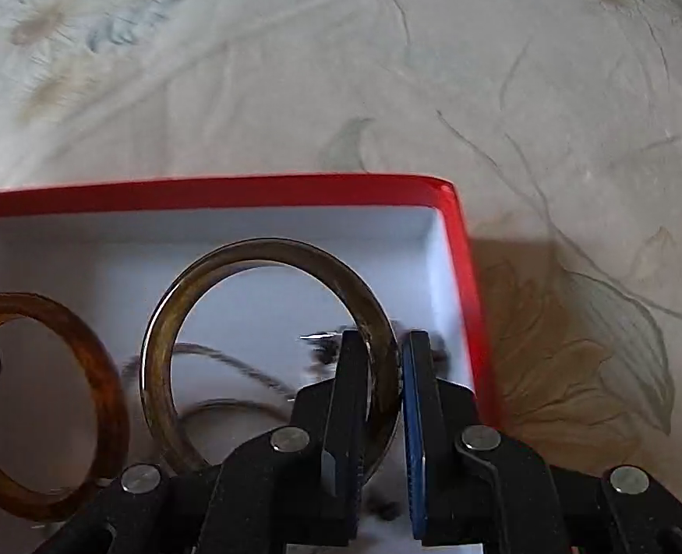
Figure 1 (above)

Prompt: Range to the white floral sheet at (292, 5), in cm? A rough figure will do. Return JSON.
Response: {"estimate_cm": 28}

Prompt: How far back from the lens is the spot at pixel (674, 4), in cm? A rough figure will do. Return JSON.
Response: {"estimate_cm": 29}

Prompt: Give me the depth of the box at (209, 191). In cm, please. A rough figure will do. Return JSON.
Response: {"estimate_cm": 17}

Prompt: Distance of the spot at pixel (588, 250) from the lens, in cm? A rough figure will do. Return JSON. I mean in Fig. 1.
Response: {"estimate_cm": 18}

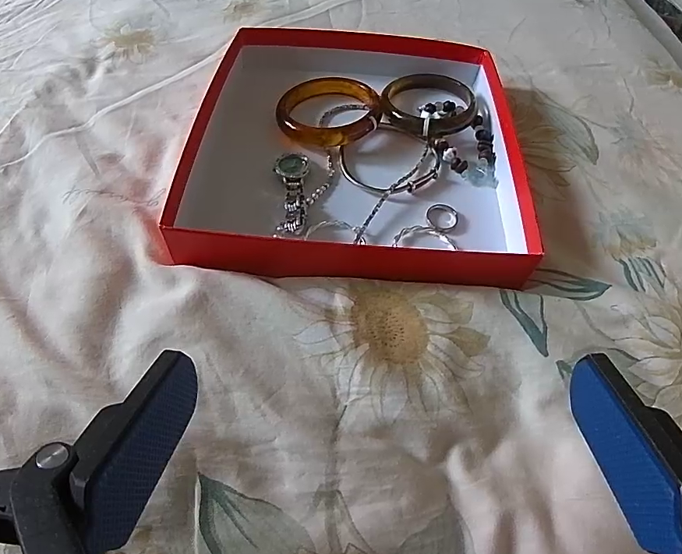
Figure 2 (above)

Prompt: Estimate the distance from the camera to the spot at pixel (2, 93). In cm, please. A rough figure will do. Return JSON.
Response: {"estimate_cm": 37}

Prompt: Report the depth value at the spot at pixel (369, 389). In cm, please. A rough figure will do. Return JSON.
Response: {"estimate_cm": 23}

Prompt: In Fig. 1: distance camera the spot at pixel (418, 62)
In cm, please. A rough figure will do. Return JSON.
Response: {"estimate_cm": 24}

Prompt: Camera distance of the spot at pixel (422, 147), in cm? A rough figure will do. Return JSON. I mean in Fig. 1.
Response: {"estimate_cm": 21}

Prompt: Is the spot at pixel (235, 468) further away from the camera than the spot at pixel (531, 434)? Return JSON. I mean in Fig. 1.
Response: {"estimate": false}

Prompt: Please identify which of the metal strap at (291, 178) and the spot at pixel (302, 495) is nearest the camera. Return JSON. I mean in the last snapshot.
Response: {"estimate": "spot at pixel (302, 495)"}

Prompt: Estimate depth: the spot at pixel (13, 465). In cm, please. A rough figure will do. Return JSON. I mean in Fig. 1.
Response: {"estimate_cm": 15}

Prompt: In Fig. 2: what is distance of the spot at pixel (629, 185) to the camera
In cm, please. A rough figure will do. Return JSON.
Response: {"estimate_cm": 30}

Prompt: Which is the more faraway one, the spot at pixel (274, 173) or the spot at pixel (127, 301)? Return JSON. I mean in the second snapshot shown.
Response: {"estimate": "spot at pixel (274, 173)"}

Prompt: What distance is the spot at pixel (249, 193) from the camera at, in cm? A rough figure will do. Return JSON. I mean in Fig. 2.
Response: {"estimate_cm": 30}

